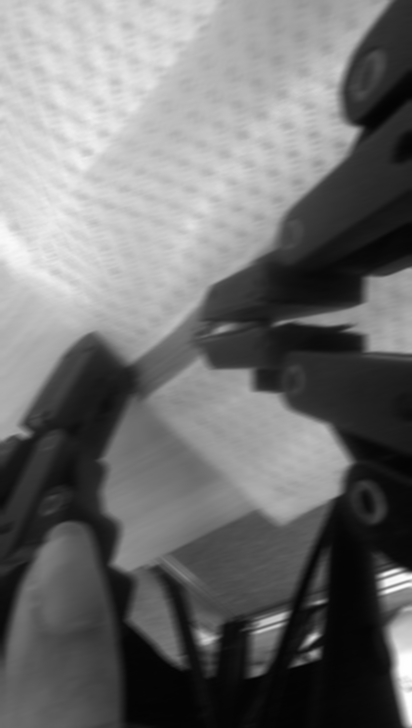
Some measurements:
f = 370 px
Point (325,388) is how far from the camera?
It's roughly 2.4in from the lens.

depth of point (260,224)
4.7in from the camera.

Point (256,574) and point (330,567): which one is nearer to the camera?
Point (330,567) is in front.

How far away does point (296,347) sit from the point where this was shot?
Estimated at 3.0in.

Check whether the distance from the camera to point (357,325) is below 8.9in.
yes

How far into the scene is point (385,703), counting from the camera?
That's 8.4in.

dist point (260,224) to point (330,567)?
The distance is about 11.0in.

